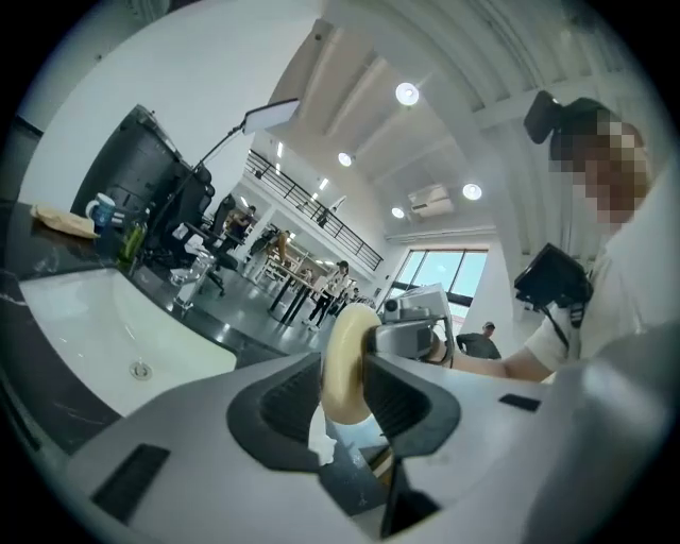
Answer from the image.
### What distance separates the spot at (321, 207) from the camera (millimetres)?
The depth is 6311 mm.

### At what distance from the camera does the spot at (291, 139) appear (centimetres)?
497.9 cm.

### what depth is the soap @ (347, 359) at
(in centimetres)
It's roughly 9.6 cm from the lens.

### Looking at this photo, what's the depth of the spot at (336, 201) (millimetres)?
It's 6420 mm away.

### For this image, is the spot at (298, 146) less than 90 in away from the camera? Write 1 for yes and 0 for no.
0

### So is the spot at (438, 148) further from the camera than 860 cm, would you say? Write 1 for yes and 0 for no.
0

